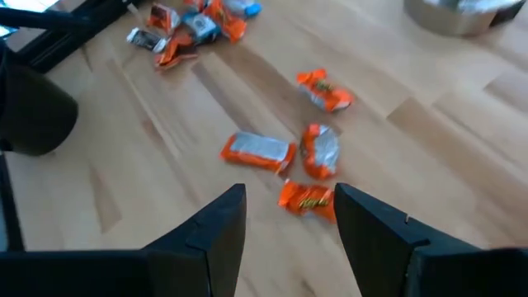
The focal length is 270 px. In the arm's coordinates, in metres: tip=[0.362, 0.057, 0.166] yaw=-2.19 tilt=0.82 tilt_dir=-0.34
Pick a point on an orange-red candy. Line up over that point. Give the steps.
Orange-red candy: at (303, 199)
Going straight down, the gripper lands at: (331, 236)
Error right in the image ≈ -0.024 m
Error up in the image ≈ 0.035 m
Image right, in the arm's axes = (cos(yaw), sin(yaw)) = (cos(-2.19), sin(-2.19)) = (-0.580, -0.814)
Image up, in the arm's axes = (-sin(yaw), cos(yaw)) = (0.814, -0.580)
Move = error right × image right + error up × image up = -0.024 × (-0.580, -0.814) + 0.035 × (0.814, -0.580) = (0.042, -0.001) m
Target = tip + move = (0.362, 0.057) + (0.042, -0.001) = (0.404, 0.056) m
Distance to move = √(0.042² + (-0.001)²) = 0.042 m
Lined up before moving (within 0.02 m)? 0.042 ≥ 0.02, so no
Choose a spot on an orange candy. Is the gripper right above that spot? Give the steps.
Orange candy: at (331, 97)
Going straight down, the gripper lands at: (331, 236)
Error right in the image ≈ 0.014 m
Error up in the image ≈ 0.144 m
Image right, in the arm's axes = (cos(yaw), sin(yaw)) = (cos(-2.19), sin(-2.19)) = (-0.580, -0.814)
Image up, in the arm's axes = (-sin(yaw), cos(yaw)) = (0.814, -0.580)
Move = error right × image right + error up × image up = 0.014 × (-0.580, -0.814) + 0.144 × (0.814, -0.580) = (0.109, -0.095) m
Target = tip + move = (0.362, 0.057) + (0.109, -0.095) = (0.471, -0.038) m
Distance to move = √(0.109² + (-0.095)²) = 0.145 m
Lined up (within 0.02 m)? 0.145 ≥ 0.02, so no
